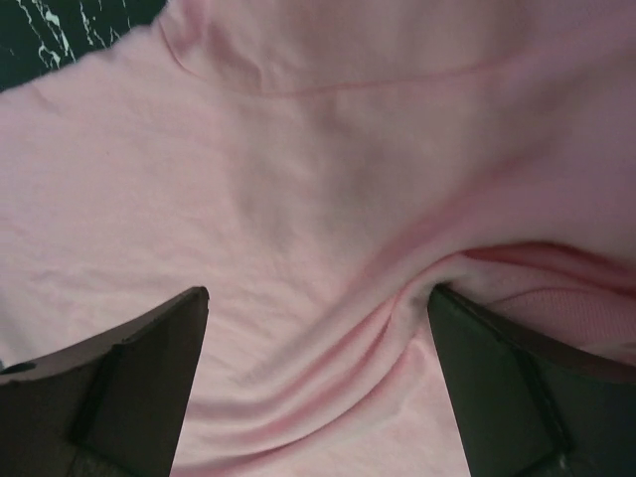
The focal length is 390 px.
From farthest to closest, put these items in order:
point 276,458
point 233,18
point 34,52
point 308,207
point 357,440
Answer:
1. point 276,458
2. point 357,440
3. point 34,52
4. point 308,207
5. point 233,18

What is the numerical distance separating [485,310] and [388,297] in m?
0.052

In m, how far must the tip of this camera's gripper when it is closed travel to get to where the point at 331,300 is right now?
0.027

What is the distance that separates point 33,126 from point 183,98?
113 millimetres

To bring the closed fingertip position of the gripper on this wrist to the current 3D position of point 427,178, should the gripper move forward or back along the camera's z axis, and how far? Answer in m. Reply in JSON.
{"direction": "back", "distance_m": 0.020}

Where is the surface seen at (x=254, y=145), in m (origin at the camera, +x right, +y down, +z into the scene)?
(-0.026, -0.038, 0.152)

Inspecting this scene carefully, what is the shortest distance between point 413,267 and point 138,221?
14.8 centimetres

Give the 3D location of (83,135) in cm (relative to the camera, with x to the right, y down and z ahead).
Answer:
(-12.0, -5.4, 19.4)

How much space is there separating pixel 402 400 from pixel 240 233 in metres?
0.111

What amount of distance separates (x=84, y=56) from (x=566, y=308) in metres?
0.214

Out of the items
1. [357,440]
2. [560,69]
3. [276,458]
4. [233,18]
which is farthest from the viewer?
[276,458]

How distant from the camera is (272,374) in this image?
0.223m

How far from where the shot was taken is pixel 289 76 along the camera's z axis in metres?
0.132

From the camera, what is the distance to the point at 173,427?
0.373 feet

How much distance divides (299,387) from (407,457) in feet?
0.224

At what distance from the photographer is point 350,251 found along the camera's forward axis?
0.515 ft

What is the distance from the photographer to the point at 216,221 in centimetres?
18.2

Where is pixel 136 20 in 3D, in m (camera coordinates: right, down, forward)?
(-0.072, -0.086, 0.148)

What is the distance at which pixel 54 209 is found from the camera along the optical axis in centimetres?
24.0

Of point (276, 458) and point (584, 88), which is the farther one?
point (276, 458)

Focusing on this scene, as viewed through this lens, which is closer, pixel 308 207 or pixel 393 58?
pixel 393 58

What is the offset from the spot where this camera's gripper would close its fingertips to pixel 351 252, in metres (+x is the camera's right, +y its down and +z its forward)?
(0.014, -0.015, 0.008)

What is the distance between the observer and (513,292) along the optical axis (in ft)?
0.420

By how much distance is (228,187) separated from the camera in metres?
0.169

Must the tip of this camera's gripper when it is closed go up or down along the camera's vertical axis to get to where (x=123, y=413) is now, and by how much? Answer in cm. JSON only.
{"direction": "down", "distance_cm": 1.9}

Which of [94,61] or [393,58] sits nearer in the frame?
[393,58]

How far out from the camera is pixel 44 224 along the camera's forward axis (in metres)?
0.254
